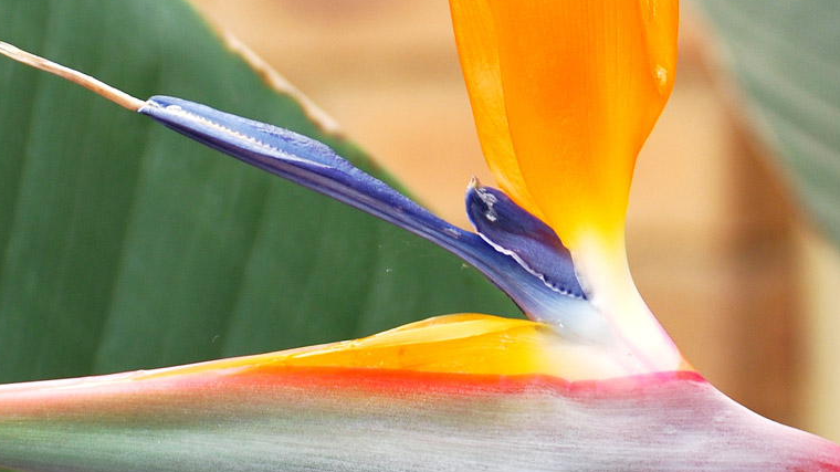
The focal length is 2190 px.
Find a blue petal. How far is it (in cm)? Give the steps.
Location: (353, 185)
Edge pixels: (154, 95), (612, 333)
Apparent span = √((612 − 154)² + (333 − 95)²) = 516 px
True span ≈ 6.6 cm
Distance from the camera = focal length × true span ÷ apparent span = 2190 × 6.6 ÷ 516 = 28.0 cm
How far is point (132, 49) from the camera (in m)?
0.336
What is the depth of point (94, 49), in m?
0.335
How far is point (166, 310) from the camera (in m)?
0.341
